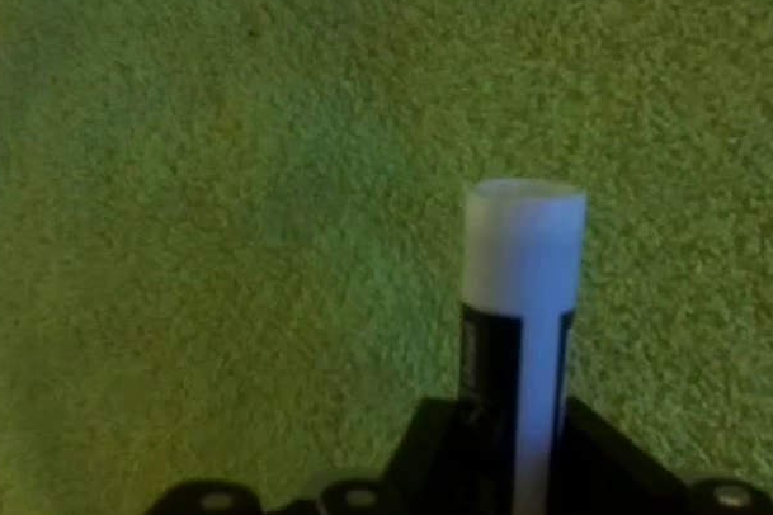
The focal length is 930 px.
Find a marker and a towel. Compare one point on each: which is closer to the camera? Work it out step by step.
Marker: pixel (522, 212), depth ~ 14.0 cm
Towel: pixel (183, 75), depth ~ 21.3 cm
Comparison: 14.0 < 21.3
Answer: marker
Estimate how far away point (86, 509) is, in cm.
25.9
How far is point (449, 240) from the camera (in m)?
0.20
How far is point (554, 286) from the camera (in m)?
0.14
